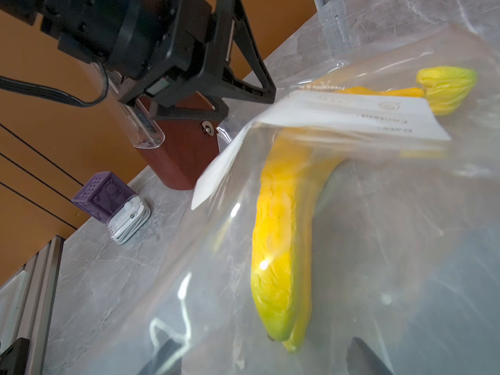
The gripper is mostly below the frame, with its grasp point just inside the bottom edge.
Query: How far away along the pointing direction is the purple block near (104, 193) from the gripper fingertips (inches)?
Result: 11 inches in the pointing direction.
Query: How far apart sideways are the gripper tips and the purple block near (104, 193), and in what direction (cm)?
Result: 24 centimeters left to line up with the purple block near (104, 193).
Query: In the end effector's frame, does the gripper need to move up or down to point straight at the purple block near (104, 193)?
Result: For pointing at the purple block near (104, 193), the required vertical shift in gripper coordinates is down.
